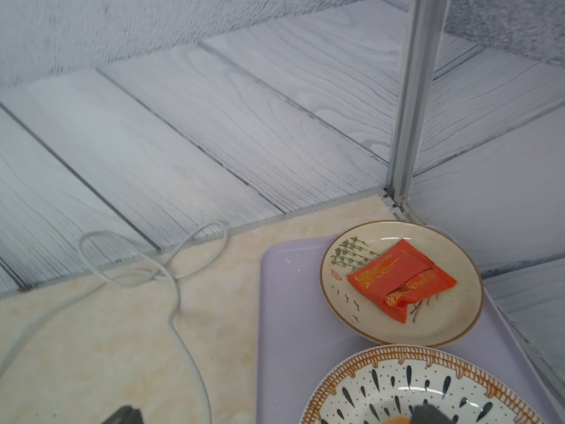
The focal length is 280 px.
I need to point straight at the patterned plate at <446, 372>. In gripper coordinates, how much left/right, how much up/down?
15.1 centimeters right, then 12.3 centimeters down

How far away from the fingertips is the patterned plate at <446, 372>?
22.8 centimeters

